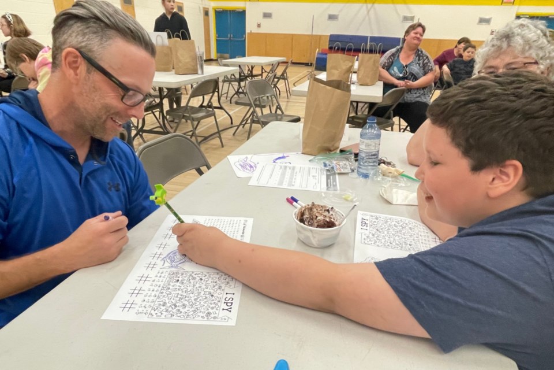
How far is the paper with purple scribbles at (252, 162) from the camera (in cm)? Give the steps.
Endpoints: (229, 162), (312, 157)
True size ≈ 37.8 cm
Size in pixels = √((312 - 229)² + (162 - 157)²) = 83 px
Focal length ≈ 330 px
Distance from the camera = focal length · true size / size in pixels = 330 · 37.8 / 83 = 150.3 cm
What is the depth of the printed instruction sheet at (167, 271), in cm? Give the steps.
Endpoints: (100, 317), (237, 317)
True size ≈ 29.3 cm
Size in pixels = 237 - 100 = 137 px
Distance from the camera = focal length · true size / size in pixels = 330 · 29.3 / 137 = 70.6 cm
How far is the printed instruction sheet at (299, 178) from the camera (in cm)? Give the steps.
Endpoints: (253, 174), (338, 180)
True size ≈ 34.4 cm
Size in pixels = √((338 - 253)² + (180 - 174)²) = 85 px
Distance from the camera = focal length · true size / size in pixels = 330 · 34.4 / 85 = 133.6 cm
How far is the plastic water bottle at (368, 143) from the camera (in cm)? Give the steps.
Endpoints: (372, 115), (366, 178)
True size ≈ 26.5 cm
Size in pixels = √((372 - 366)² + (178 - 115)²) = 63 px
Distance from the camera = focal length · true size / size in pixels = 330 · 26.5 / 63 = 138.8 cm
